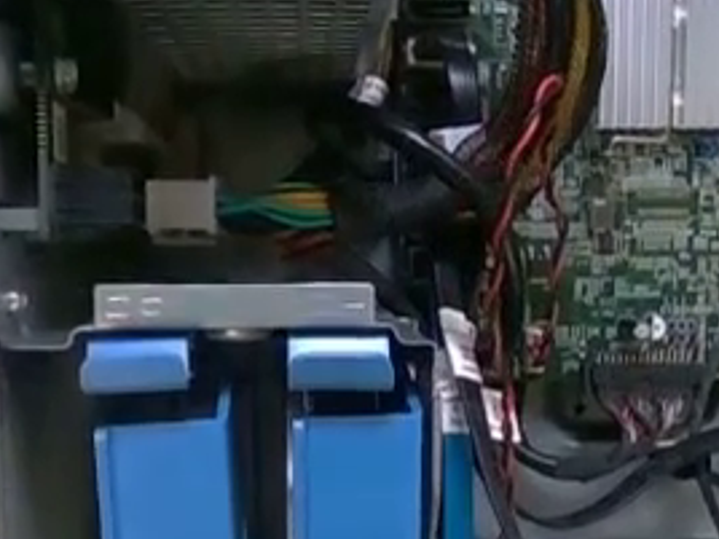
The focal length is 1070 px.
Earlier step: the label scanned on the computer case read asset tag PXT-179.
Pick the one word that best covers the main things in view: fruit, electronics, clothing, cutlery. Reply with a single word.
Electronics
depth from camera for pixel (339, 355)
Around 6.4 in.
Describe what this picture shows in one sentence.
The inside of a computer case, with two blue plastic pieces in a metal bay at the lower left, bundles of cables in the middle and a green circuit board on the right.
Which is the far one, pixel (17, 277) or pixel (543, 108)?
Pixel (543, 108).
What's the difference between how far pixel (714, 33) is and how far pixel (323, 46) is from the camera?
Around 2.5 in.
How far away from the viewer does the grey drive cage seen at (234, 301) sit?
Around 6.6 in.
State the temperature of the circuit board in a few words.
Can't tell from a photo
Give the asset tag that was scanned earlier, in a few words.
Asset tag PXT-179
